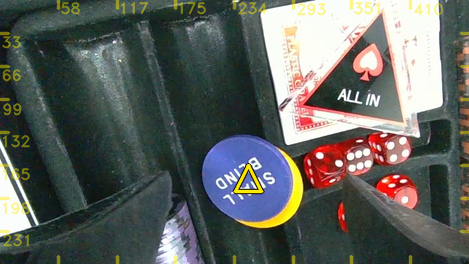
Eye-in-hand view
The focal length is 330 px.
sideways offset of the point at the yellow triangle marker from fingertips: 0.5 cm to the left
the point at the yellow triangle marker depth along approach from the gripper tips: 1.0 cm
